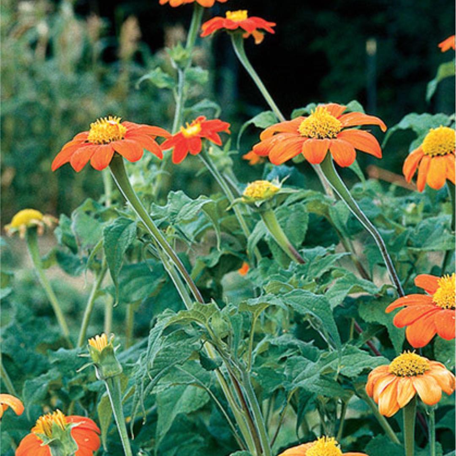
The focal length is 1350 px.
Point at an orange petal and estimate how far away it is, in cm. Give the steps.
Location: (362, 141)
Opposite edges: (341, 131), (381, 151)
Apparent size = √((381 - 341)² + (151 - 131)²) = 45 px
Actual size ≈ 2.5 cm
Depth = focal length · actual size / apparent size = 1350 · 2.5 / 45 = 75.0 cm
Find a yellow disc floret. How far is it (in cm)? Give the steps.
Location: (320, 125)
Opposite edges: (297, 127), (341, 123)
Apparent size = √((341 - 297)² + (127 - 123)²) = 44 px
Actual size ≈ 2.5 cm
Depth = focal length · actual size / apparent size = 1350 · 2.5 / 44 = 76.7 cm
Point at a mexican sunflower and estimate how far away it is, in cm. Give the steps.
Location: (320, 137)
Opposite edges: (254, 146), (385, 129)
Apparent size = √((385 - 254)² + (146 - 129)²) = 132 px
Actual size ≈ 7.6 cm
Depth = focal length · actual size / apparent size = 1350 · 7.6 / 132 = 77.7 cm
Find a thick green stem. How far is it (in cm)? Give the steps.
Location: (147, 221)
Opposite edges: (110, 160), (201, 301)
Apparent size = √((201 - 110)² + (301 - 160)²) = 168 px
Actual size ≈ 9.2 cm
Depth = focal length · actual size / apparent size = 1350 · 9.2 / 168 = 73.9 cm
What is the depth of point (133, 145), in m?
0.741
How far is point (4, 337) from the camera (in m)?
0.978
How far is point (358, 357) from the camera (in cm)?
75.9
